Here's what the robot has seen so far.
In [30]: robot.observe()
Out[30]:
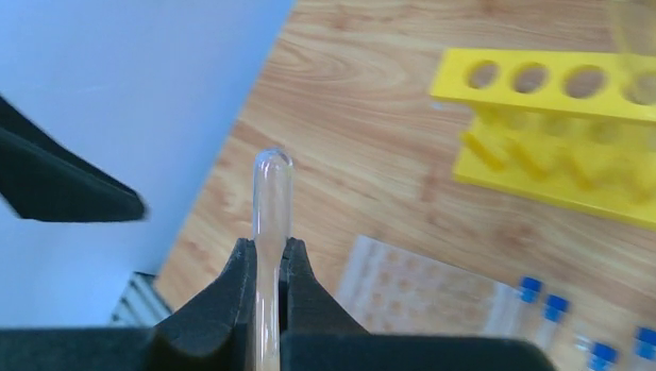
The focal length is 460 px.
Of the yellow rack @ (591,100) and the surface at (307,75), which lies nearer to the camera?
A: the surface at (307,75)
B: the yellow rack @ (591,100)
B
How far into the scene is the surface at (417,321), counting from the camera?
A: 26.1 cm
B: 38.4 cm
B
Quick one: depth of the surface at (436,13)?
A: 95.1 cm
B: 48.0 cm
B
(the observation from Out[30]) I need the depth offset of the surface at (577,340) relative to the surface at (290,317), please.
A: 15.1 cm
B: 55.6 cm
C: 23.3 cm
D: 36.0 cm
C
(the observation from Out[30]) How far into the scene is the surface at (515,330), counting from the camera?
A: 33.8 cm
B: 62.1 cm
A
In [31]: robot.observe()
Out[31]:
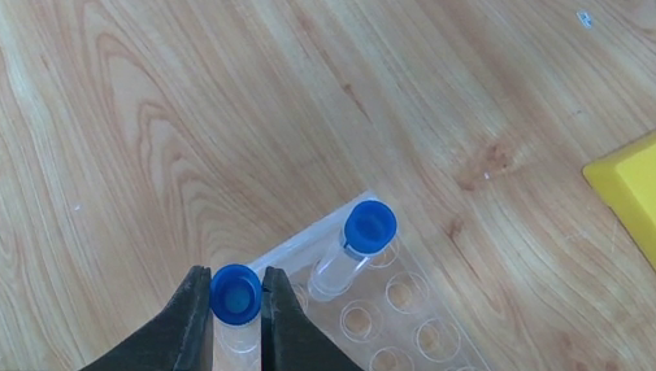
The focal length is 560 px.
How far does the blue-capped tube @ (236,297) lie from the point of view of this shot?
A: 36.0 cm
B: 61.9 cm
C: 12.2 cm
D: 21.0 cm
C
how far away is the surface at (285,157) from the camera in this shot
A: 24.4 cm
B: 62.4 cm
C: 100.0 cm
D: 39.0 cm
A
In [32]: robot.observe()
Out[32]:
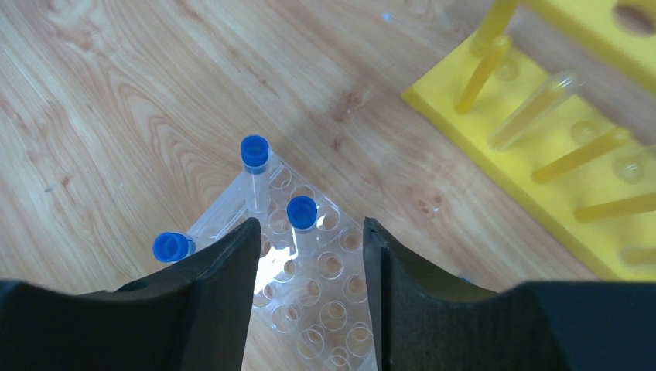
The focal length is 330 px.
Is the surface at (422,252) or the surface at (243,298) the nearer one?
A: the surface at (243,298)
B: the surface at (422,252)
A
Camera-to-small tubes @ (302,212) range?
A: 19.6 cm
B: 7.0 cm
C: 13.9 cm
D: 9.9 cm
C
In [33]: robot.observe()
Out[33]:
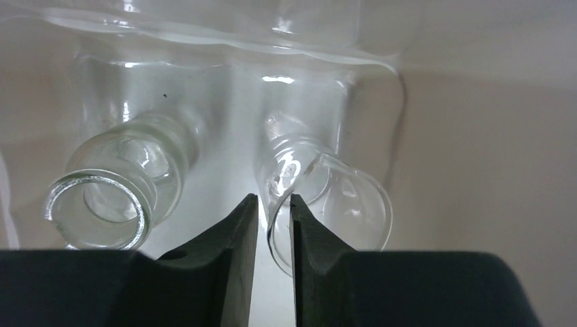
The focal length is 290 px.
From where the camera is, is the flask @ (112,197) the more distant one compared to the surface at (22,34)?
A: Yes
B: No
B
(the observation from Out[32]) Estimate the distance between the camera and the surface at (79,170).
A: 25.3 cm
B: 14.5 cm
A
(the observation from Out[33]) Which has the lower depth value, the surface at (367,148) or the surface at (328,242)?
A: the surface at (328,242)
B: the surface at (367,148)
A
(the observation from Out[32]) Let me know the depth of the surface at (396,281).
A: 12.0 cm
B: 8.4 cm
B
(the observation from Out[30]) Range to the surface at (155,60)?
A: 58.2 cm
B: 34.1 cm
A
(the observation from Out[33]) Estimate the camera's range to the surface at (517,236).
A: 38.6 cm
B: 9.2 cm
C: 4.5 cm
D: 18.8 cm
B
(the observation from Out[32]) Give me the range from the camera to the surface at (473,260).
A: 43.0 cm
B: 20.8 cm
B
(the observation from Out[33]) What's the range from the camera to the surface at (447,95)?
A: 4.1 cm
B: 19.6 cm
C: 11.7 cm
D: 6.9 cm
C
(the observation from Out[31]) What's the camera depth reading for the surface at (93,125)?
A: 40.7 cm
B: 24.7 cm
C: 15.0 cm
B
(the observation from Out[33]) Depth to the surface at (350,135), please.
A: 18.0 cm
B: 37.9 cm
A
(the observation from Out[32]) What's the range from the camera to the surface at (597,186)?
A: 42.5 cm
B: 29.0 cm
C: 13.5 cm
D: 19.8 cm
D
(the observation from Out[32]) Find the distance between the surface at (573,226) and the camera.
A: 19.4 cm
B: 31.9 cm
A
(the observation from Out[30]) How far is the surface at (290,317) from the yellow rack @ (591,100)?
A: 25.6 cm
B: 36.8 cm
A
